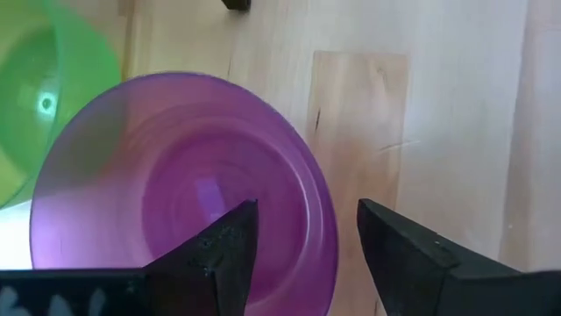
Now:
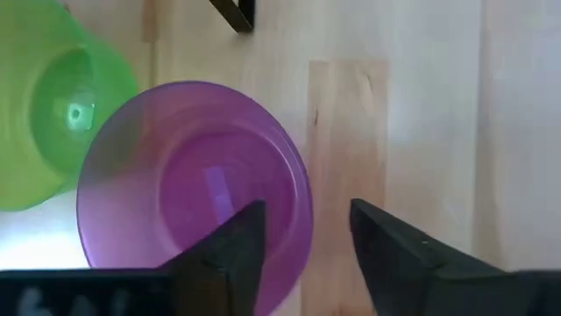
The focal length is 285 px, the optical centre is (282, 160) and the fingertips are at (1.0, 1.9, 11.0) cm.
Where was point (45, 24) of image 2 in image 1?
out of view
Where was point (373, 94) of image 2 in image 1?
[388, 92]
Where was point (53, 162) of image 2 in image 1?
[14, 159]
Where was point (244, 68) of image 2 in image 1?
[235, 55]
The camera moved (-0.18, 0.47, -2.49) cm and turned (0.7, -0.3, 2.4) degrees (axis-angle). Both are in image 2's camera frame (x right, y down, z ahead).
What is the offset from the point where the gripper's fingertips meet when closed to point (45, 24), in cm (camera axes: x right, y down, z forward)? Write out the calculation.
Same point in image 1: out of view, so can't triangulate
Depth by eye: about 18.2 cm
Right of the camera: about -15.4 cm
Down from the camera: about -8.8 cm
From the fingertips = (right, down, depth) - fingertips = (-15.4, -8.8, 18.2) - (1.0, 1.9, 11.0) = (-16.4, -10.7, 7.2) cm
Between the fingers? no
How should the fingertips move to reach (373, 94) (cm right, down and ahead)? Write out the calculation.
Same point in image 1: (388, 92)
Lens distortion: small
Corrected for the turn = (388, 92) rotated by (-0.7, 0.3, -2.4) degrees = (387, 91)
Shift in x = 387 - 373 = 14 px
Pixels from centre = 387 - 282 = 105 px
Depth = (focal length * move right - pixels from centre * move ahead) / shift = (285 * (-0.18) - 105 * (-2.49)) / 14 = (-51.3 - (-261.45)) / 14 = 210.15 / 14 = 15.0 cm
Right of the camera = (x - centre x) * depth / focal length = (373 - 282) * 15.0 / 285 = 4.8 cm
Down from the camera = (y - centre y) * depth / focal length = (94 - 160) * 15.0 / 285 = -3.5 cm
From the fingertips = (right, down, depth) - fingertips = (4.8, -3.5, 15.0) - (1.0, 1.9, 11.0) = (3.8, -5.4, 4.0) cm
Between the fingers? no
